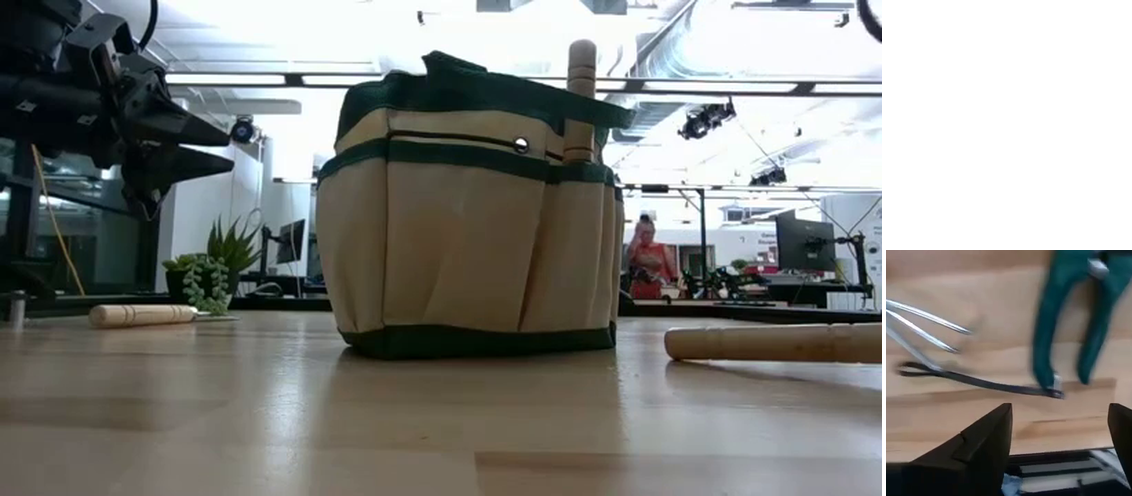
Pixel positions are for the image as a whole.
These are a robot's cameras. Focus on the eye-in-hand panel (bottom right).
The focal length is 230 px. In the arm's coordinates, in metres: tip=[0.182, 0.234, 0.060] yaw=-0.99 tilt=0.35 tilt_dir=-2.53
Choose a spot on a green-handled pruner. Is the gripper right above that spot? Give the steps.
Green-handled pruner: pixel (1101, 325)
Spot straight below the gripper: (1057, 332)
Offset right in the picture ≈ 0.027 m
Offset up in the picture ≈ 0.012 m
Picture right, in the arm's axes = (cos(yaw), sin(yaw)) = (cos(-0.99), sin(-0.99)) = (0.549, -0.836)
Picture up, in the arm's axes = (-sin(yaw), cos(yaw)) = (0.836, 0.549)
Move = offset right × picture right + offset up × picture up = 0.027 × (0.549, -0.836) + 0.012 × (0.836, 0.549) = (0.025, -0.016) m
Goal = tip + move = (0.182, 0.234) + (0.025, -0.016) = (0.207, 0.218) m
Distance to move = √(0.025² + (-0.016)²) = 0.030 m
Lined up (within 0.02 m)? 0.030 ≥ 0.02, so no
